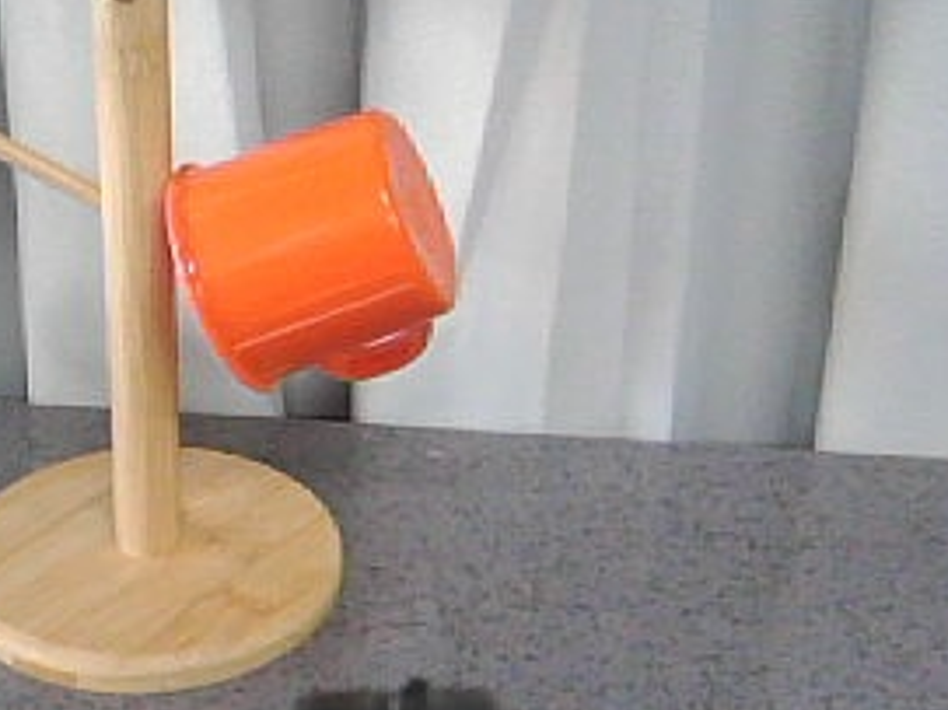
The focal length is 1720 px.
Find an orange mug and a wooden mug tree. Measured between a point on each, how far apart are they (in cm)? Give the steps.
Orange mug: pixel (309, 239), depth ≈ 49.8 cm
Wooden mug tree: pixel (145, 564), depth ≈ 57.8 cm
Difference in the image plane ≈ 11.8 cm
Depth difference = 57.8 - 49.8 = 8.0 cm
Straight-line distance = √(difference in the image plane² + depth difference²) = √(11.8² + 8.0²) = 14.3 cm
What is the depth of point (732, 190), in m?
0.65
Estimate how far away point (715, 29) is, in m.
0.61
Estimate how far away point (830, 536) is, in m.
0.63
